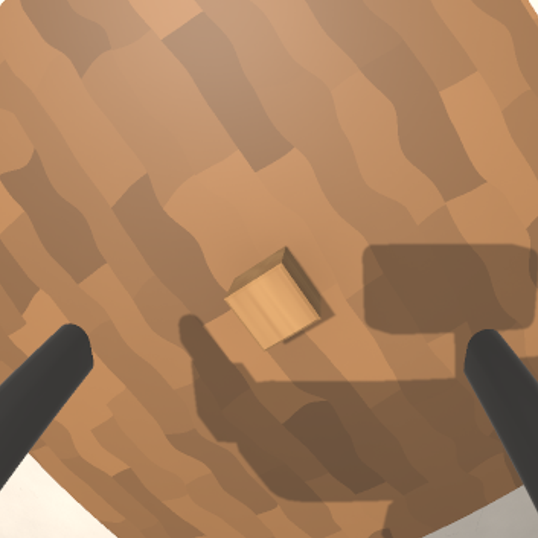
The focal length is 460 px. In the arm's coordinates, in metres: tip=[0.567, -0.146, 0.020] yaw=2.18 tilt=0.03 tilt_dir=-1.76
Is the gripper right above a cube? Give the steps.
Cube: at (275, 299)
Going straight down, the gripper lands at: (284, 299)
Offset right in the image: about -0.003 m
Offset up in the image: about 0.000 m
Image right, in the arm's axes = (cos(yaw), sin(yaw)) = (cos(2.18), sin(2.18)) = (-0.572, 0.820)
Image up, in the arm's axes = (-sin(yaw), cos(yaw)) = (-0.820, -0.572)
Move = offset right * image right + offset up * image up = -0.003 * (-0.572, 0.820) + 0.000 * (-0.820, -0.572) = (0.002, -0.002) m
Goal = tip + move = (0.567, -0.146) + (0.002, -0.002) = (0.569, -0.148) m
Distance to move = sqrt(0.002^2 + (-0.002)^2) = 0.003 m
Lined up (within 0.02 m)? 0.003 < 0.02, so yes
